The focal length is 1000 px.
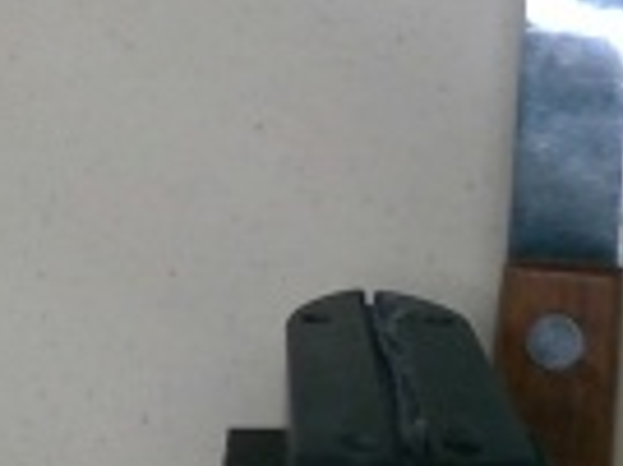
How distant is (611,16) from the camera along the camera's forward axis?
127 mm

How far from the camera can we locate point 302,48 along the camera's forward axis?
0.136 m

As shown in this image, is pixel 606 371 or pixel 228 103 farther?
pixel 228 103

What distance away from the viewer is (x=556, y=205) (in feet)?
0.400

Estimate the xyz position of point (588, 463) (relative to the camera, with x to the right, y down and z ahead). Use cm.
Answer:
(2.9, 2.5, 10.5)

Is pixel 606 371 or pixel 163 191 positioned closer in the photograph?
pixel 606 371

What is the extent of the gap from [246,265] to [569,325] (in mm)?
42

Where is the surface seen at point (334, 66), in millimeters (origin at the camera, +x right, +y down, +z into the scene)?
(3, -22, 135)

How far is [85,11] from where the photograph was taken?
0.146 metres

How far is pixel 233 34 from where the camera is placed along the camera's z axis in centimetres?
13.9

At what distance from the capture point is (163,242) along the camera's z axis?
13.4 cm

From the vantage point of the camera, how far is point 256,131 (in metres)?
0.135

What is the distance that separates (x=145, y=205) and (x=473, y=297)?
4.6 cm

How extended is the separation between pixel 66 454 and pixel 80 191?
36 millimetres

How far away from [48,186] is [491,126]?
0.061 m

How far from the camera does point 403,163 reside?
129 mm

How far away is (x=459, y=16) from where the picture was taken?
0.132 meters

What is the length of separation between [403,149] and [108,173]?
1.60 inches

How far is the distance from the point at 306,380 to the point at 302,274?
0.043 metres

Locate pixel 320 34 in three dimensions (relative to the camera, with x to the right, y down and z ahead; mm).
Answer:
(1, -26, 136)
